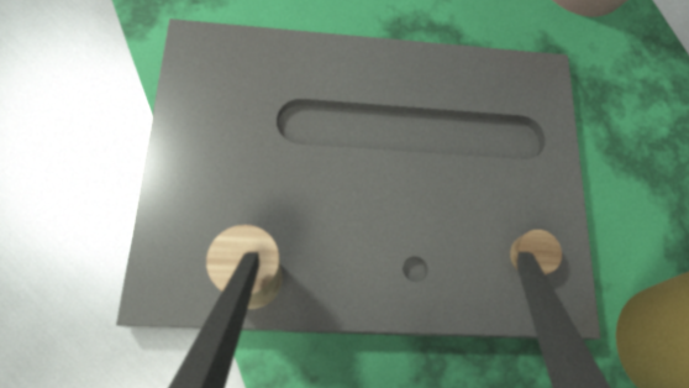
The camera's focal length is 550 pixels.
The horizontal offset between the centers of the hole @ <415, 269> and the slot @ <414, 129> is 6.4 cm.
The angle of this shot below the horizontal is 72 deg.
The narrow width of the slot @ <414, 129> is 2.2 cm.
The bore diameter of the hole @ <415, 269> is 1.1 cm.
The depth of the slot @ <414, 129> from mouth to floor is 0.7 cm.
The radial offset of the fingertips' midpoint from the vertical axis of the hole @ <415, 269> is 2.2 cm.
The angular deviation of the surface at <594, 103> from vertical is 90 deg.
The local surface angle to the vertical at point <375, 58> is 90 deg.
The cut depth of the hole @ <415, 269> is 0.6 cm.
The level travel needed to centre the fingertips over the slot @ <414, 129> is 7.4 cm.
